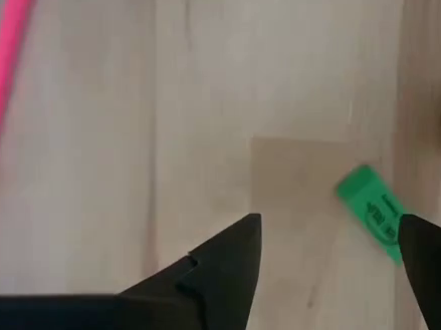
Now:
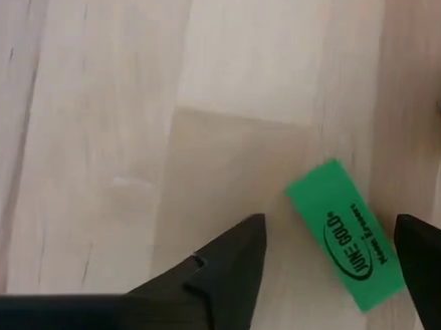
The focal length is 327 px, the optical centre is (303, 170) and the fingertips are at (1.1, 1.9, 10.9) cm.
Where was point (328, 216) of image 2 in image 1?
[367, 205]
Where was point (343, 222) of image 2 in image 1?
[379, 208]
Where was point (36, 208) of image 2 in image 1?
[168, 209]
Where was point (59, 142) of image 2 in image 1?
[178, 166]
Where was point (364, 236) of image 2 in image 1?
[393, 216]
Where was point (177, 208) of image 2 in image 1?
[261, 203]
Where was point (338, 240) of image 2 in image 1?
[376, 220]
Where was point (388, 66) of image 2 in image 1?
[404, 92]
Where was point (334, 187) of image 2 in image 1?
[368, 184]
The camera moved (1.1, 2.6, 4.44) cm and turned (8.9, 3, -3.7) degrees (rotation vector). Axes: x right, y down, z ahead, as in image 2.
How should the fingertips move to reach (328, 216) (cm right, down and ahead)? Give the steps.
Same point in image 1: (367, 205)
Lens distortion: small
Without the rotation = (367, 205) rotated by (-8.9, -3, 3.7) degrees = (347, 261)
Parallax in y = 261 - 216 = 45 px
Pixels from centre = 261 - 170 = 91 px
Depth = (focal length * move down - pixels from centre * move ahead) / parallax = (327 * 2.6 - 91 * 4.44) / 45 = (850.2 - 404.04) / 45 = 446.16 / 45 = 9.9 cm
Right of the camera = (x - centre x) * depth / focal length = (328 - 303) * 9.9 / 327 = 0.8 cm
Down from the camera = (y - centre y) * depth / focal length = (216 - 170) * 9.9 / 327 = 1.4 cm
Offset = (right, down, depth) - fingertips = (0.8, 1.4, 9.9) - (1.1, 1.9, 10.9) = (-0.3, -0.5, -1.0) cm
If I closed now, would that point be between the fingertips? yes
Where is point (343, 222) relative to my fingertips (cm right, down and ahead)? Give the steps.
Same point in image 1: (379, 208)
Lens distortion: small
Without the rotation = (379, 208) rotated by (-8.9, -3, 3.7) degrees = (359, 265)
Parallax in y = 265 - 222 = 43 px
Pixels from centre = 265 - 170 = 95 px
Depth = (focal length * move down - pixels from centre * move ahead) / parallax = (327 * 2.6 - 95 * 4.44) / 43 = (850.2 - 421.8) / 43 = 428.4 / 43 = 10.0 cm
Right of the camera = (x - centre x) * depth / focal length = (343 - 303) * 10.0 / 327 = 1.2 cm
Down from the camera = (y - centre y) * depth / focal length = (222 - 170) * 10.0 / 327 = 1.6 cm
Offset = (right, down, depth) - fingertips = (1.2, 1.6, 10.0) - (1.1, 1.9, 10.9) = (0.1, -0.3, -0.9) cm
If I closed now, would that point be between the fingertips? yes
